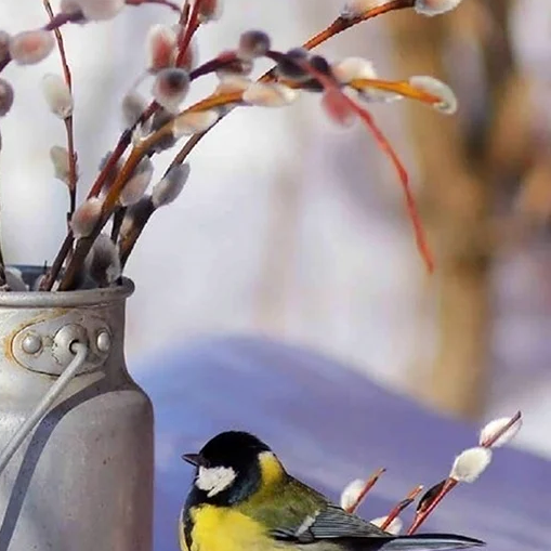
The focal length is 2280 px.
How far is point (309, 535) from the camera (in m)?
0.96
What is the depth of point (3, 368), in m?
0.95
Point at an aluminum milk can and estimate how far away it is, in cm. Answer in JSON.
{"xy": [27, 546], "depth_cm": 95.3}
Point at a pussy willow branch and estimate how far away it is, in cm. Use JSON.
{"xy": [186, 16], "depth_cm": 94.9}
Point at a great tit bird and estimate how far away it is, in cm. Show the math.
Pixel: (274, 536)
Edge pixels: (185, 506), (480, 543)
Size in pixels = sqrt((480 - 185)^2 + (543 - 506)^2) = 297 px
Real size: about 12.6 cm
Depth = focal length * real size / size in pixels = 2280 * 12.6 / 297 = 96.7 cm
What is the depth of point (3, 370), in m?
0.95
